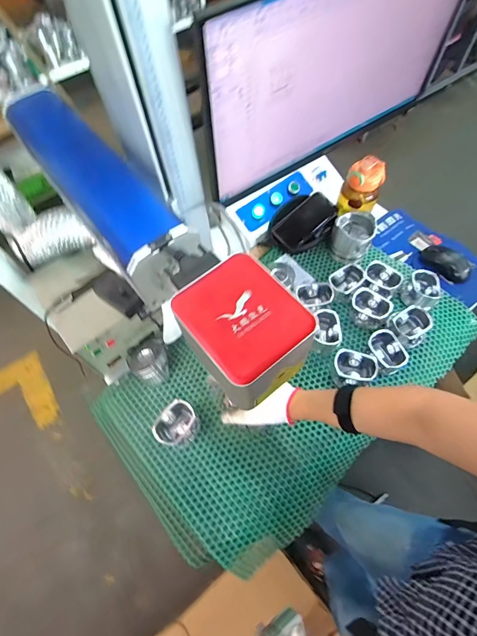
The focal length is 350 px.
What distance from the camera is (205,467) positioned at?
1.974ft

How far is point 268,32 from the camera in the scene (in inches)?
16.11

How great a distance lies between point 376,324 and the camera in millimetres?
713

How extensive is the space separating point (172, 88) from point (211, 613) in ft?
4.11

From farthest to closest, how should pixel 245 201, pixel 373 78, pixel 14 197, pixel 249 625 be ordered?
pixel 249 625
pixel 245 201
pixel 14 197
pixel 373 78

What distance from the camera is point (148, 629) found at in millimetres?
1086

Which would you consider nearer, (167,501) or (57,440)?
(167,501)

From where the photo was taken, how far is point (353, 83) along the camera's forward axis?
62.5 cm

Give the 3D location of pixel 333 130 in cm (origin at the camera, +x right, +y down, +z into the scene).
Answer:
(18.2, -35.7, 65.9)

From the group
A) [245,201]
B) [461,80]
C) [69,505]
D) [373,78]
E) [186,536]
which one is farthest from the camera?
[461,80]

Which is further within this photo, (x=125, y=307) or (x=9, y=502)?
(x=9, y=502)

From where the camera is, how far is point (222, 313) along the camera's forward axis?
0.33m

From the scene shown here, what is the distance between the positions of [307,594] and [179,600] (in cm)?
43.5

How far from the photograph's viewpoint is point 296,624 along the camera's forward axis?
0.44 meters

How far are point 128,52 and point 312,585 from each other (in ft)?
4.42

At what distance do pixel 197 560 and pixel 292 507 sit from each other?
0.17 m

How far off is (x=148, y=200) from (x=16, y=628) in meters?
1.42

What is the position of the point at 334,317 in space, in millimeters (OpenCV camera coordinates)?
(194, -1, 698)

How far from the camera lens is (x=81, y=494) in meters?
1.27

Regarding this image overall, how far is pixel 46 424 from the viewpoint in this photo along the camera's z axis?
137.6 centimetres

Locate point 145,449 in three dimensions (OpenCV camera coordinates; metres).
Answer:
(-0.166, 0.235, 0.619)

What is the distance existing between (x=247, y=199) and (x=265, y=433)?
52.8cm

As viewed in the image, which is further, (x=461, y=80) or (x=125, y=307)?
(x=461, y=80)
